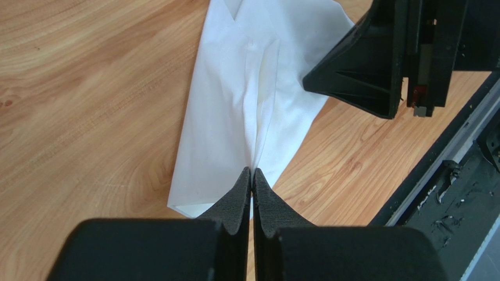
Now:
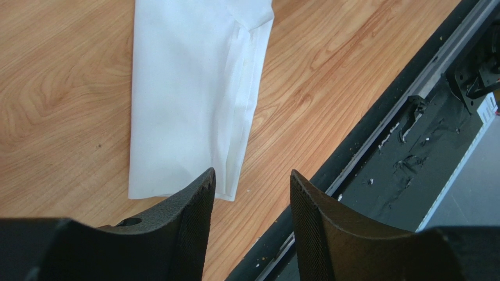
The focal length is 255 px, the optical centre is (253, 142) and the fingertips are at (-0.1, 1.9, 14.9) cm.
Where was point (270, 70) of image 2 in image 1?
[329, 142]
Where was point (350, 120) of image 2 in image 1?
[392, 184]
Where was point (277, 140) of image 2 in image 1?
[333, 201]
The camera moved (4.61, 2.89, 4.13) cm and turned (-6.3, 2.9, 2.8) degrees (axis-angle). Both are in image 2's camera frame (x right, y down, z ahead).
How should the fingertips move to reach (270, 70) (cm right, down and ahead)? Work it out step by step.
Same point in image 1: (329, 142)
Lens distortion: small
With the camera's turn undone = (329, 142) rotated by (6.3, -2.9, -2.8) degrees = (315, 111)
Disparity in x = 315 − 270 = 45 px
Pixels from centre = 315 − 253 = 62 px
Depth = (focal length × move right − pixels from centre × move ahead) / disparity = (255 × 4.61 − 62 × 4.13) / 45 = (1175.55 − 256.06) / 45 = 919.49 / 45 = 20.4 cm
Right of the camera = (x − centre x) × depth / focal length = (270 − 253) × 20.4 / 255 = 1.4 cm
Down from the camera = (y − centre y) × depth / focal length = (70 − 142) × 20.4 / 255 = -5.8 cm
From the fingertips = (right, down, depth) − fingertips = (1.4, -5.8, 20.4) − (-0.1, 1.9, 14.9) = (1.5, -7.7, 5.5) cm
If I closed now, would that point be between the fingertips? no
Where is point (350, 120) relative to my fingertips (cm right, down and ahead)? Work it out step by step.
Same point in image 1: (392, 184)
Lens distortion: small
With the camera's turn undone = (392, 184) rotated by (6.3, -2.9, -2.8) degrees = (376, 149)
Disparity in y = 149 − 120 = 29 px
Pixels from centre = 149 − 142 = 7 px
Depth = (focal length × move down − pixels from centre × move ahead) / disparity = (255 × 2.89 − 7 × 4.13) / 29 = (736.95 − 28.91) / 29 = 708.04 / 29 = 24.4 cm
Right of the camera = (x − centre x) × depth / focal length = (350 − 253) × 24.4 / 255 = 9.3 cm
Down from the camera = (y − centre y) × depth / focal length = (120 − 142) × 24.4 / 255 = -2.1 cm
From the fingertips = (right, down, depth) − fingertips = (9.3, -2.1, 24.4) − (-0.1, 1.9, 14.9) = (9.4, -4.0, 9.5) cm
If I closed now, would that point be between the fingertips? no
